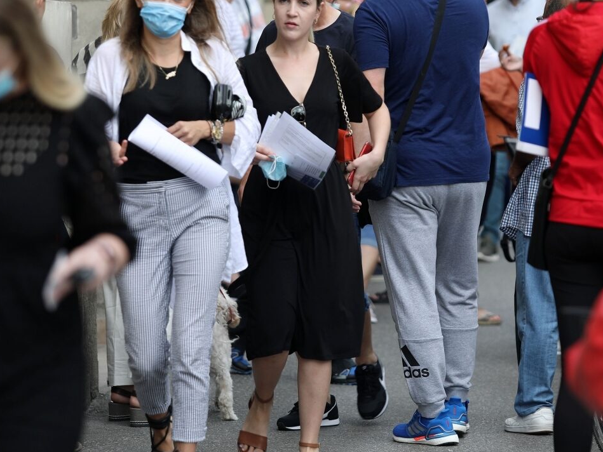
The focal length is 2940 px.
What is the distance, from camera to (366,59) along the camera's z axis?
487 inches

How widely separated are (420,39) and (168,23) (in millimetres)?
2140

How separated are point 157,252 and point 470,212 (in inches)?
99.9

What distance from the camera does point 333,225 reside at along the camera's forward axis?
11.5 m

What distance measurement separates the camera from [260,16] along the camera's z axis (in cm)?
2377

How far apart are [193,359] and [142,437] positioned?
7.77 feet

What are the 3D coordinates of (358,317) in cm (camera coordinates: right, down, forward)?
(23, 36, 1170)

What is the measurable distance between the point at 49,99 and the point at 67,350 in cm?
57

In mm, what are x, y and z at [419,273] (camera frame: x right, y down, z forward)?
(502, 205, 12565)

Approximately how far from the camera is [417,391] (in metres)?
12.6

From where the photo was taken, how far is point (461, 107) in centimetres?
1260

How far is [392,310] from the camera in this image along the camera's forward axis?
12.7 m

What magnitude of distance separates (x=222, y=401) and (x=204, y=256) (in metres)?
2.89

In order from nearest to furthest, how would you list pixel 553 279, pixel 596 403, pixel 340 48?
pixel 596 403
pixel 553 279
pixel 340 48

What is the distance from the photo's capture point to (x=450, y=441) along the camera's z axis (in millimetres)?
12645

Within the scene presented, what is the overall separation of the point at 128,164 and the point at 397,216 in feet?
7.35

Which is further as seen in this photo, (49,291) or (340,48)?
(340,48)

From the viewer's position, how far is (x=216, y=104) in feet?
34.7

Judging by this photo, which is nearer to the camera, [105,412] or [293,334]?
[293,334]

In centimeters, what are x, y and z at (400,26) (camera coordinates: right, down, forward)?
(42, -84, 1231)

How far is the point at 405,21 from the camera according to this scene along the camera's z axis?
40.4 ft

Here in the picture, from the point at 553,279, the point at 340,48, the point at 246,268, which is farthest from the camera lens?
the point at 340,48

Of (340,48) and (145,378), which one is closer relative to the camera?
(145,378)
